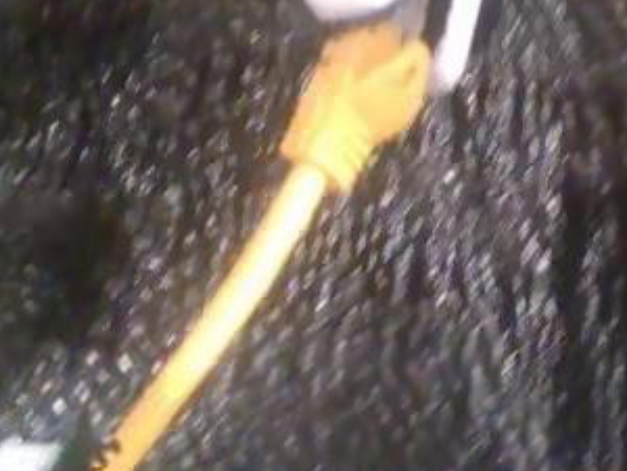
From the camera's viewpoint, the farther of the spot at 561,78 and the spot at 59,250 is the spot at 561,78.
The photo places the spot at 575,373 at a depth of 55.2 cm.
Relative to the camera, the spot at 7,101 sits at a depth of 48.2 cm.
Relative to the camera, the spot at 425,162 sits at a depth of 54.0 cm.
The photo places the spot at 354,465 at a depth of 51.3 cm.
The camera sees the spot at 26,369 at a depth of 47.4 cm.
